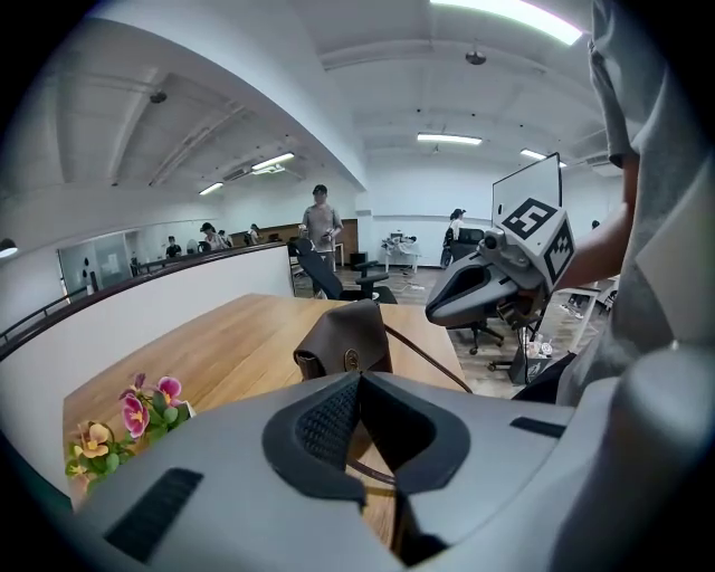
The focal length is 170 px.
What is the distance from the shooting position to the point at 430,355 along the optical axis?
39.8 centimetres

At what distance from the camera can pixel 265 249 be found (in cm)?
104.9

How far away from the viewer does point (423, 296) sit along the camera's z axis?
108.39 inches

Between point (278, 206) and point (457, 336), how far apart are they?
18.851 feet

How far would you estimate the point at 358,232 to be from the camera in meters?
4.606

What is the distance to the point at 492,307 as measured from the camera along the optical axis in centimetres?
15.5

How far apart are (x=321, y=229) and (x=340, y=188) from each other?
2.971 metres

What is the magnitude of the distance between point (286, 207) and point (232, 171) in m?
2.164

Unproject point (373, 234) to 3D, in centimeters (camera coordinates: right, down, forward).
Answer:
(45.6, -144.9, 452.1)

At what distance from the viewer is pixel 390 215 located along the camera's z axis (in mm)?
4211

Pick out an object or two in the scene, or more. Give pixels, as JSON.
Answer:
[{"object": "backpack", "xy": [349, 341]}]

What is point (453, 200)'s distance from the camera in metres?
3.704

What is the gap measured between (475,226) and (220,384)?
203.36 inches

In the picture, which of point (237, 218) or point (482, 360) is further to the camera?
point (237, 218)

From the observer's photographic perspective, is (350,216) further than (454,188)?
Yes

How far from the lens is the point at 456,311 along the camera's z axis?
0.168 m

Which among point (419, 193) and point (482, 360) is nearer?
point (482, 360)

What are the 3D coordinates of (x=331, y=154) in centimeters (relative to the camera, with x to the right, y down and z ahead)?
(-36.1, -183.5, 197.8)
